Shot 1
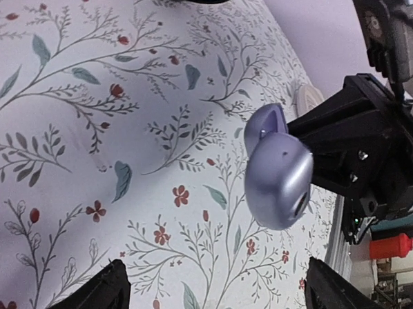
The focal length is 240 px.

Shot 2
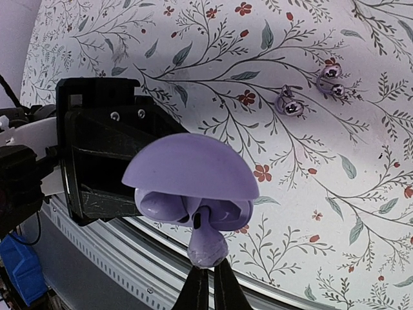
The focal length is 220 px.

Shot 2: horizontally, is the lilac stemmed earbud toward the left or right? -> right
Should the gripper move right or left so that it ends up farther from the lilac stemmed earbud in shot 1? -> left
